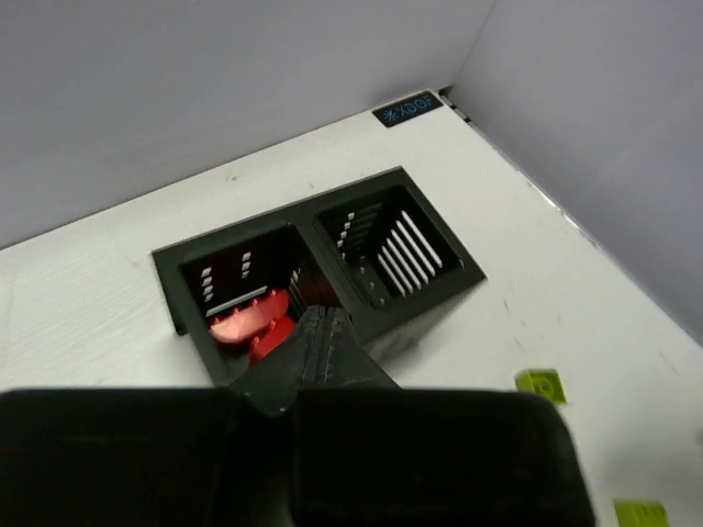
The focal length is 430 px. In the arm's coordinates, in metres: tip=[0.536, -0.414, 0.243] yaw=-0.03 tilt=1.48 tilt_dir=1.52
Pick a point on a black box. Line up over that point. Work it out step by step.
Black box: at (365, 247)
Where the gripper would land: (270, 446)
Offset right in the picture: about 0.063 m
Offset up in the picture: about 0.162 m
Picture right, in the arm's axes = (cos(yaw), sin(yaw)) = (cos(-0.03), sin(-0.03)) = (1.000, -0.030)
Picture up, in the arm's axes = (-sin(yaw), cos(yaw)) = (0.030, 1.000)
Move = offset right * picture right + offset up * picture up = 0.063 * (1.000, -0.030) + 0.162 * (0.030, 1.000) = (0.068, 0.160) m
Goal = tip + move = (0.536, -0.414) + (0.068, 0.160) = (0.604, -0.254) m
Distance to move = sqrt(0.068^2 + 0.160^2) = 0.174 m
Lined up already (within 0.02 m)? 0.174 >= 0.02, so no
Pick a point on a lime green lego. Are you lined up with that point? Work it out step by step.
Lime green lego: at (543, 383)
Where the gripper would land: (270, 446)
Offset right in the picture: about 0.236 m
Offset up in the picture: about 0.062 m
Picture right, in the arm's axes = (cos(yaw), sin(yaw)) = (cos(-0.03), sin(-0.03)) = (1.000, -0.030)
Picture up, in the arm's axes = (-sin(yaw), cos(yaw)) = (0.030, 1.000)
Move = offset right * picture right + offset up * picture up = 0.236 * (1.000, -0.030) + 0.062 * (0.030, 1.000) = (0.238, 0.055) m
Goal = tip + move = (0.536, -0.414) + (0.238, 0.055) = (0.774, -0.359) m
Distance to move = sqrt(0.238^2 + 0.055^2) = 0.244 m
Lined up (within 0.02 m)? 0.244 >= 0.02, so no
